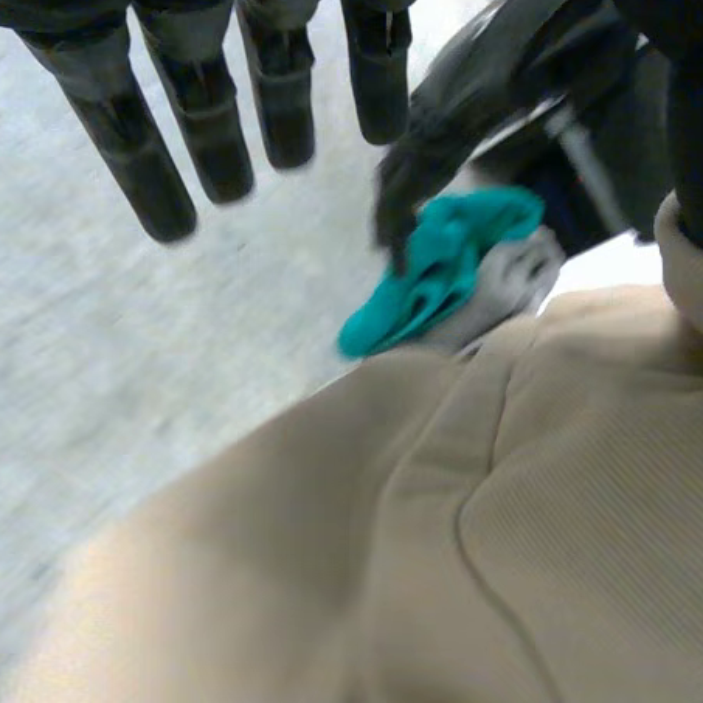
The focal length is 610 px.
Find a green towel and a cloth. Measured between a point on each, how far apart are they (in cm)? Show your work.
Green towel: pixel (460, 228), depth ≈ 54.7 cm
Cloth: pixel (519, 272), depth ≈ 59.4 cm
Difference in the image plane ≈ 7.2 cm
Depth difference = 59.4 − 54.7 = 4.7 cm
Straight-line distance = √(difference in the image plane² + depth difference²) = √(7.2² + 4.7²) = 8.6 cm
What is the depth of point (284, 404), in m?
0.900
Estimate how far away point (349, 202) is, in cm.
120.9
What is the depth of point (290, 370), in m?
0.935
